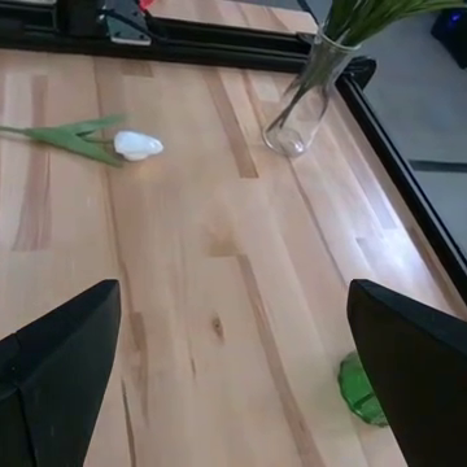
Operator: After img = np.flipud(img), which side of the green vase is the white flower located at <136, 147> on, left or right?
Robot: Left.
Operator: If you number the objects in this photo along a horizontal line so that the white flower located at <136, 147> gets a larger number than the green vase, do you start counting from the left or right?
Robot: Right.
